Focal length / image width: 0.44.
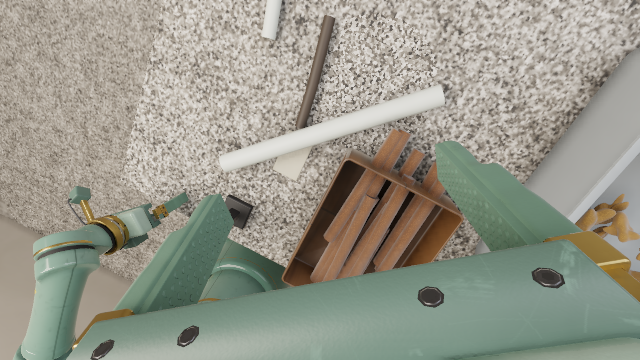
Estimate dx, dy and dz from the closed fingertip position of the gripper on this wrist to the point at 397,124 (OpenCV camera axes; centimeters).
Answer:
(13.8, -10.4, 38.3)

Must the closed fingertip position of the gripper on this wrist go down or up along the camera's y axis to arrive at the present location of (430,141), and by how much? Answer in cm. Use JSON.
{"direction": "up", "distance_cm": 7.3}

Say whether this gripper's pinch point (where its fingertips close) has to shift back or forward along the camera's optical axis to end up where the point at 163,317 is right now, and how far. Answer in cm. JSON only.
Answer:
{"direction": "back", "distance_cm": 8.4}

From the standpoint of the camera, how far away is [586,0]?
0.440m

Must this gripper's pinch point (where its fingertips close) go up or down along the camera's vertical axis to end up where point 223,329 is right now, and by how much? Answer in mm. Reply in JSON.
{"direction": "down", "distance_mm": 28}

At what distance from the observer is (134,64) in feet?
4.571

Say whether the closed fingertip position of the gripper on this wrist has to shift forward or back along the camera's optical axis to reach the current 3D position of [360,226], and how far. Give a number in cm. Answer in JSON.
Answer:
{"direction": "forward", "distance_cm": 38.4}

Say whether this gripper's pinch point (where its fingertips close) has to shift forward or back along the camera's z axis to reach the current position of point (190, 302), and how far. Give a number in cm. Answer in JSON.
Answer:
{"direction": "back", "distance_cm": 4.0}

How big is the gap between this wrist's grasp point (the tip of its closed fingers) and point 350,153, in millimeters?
362

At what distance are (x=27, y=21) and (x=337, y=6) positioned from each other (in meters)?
1.772

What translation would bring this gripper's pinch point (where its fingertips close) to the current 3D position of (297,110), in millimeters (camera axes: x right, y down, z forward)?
(-46, -135, 404)

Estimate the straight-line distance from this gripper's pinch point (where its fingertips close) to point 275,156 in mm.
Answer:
416

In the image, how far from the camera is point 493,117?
0.507 meters

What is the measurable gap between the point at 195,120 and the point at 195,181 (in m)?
0.132

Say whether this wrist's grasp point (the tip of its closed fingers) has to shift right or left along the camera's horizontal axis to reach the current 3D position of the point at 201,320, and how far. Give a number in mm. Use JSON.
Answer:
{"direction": "left", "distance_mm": 30}

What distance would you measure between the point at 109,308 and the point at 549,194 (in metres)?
2.024

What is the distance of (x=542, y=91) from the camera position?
484mm

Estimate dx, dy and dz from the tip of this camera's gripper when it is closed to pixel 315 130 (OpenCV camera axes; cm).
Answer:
(-1.2, -9.2, 37.2)

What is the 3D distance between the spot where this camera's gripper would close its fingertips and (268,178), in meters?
0.468

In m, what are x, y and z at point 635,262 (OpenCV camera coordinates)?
(0.574, 0.150, 0.534)
